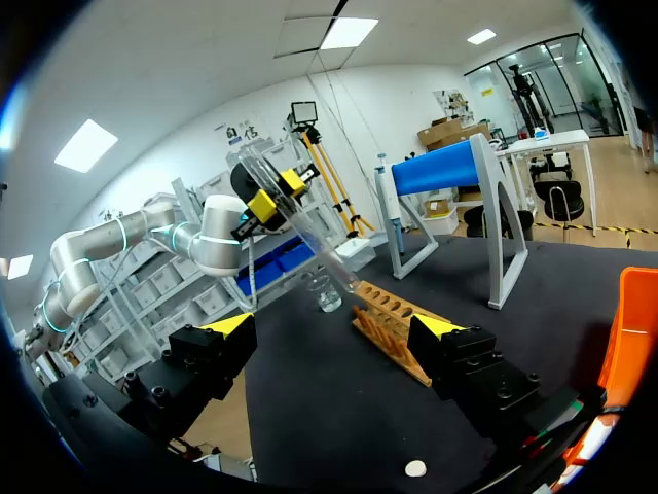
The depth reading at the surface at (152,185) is 184.3 cm.
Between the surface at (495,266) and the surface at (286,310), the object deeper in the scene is the surface at (286,310).
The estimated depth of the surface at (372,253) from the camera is 73.5 cm.
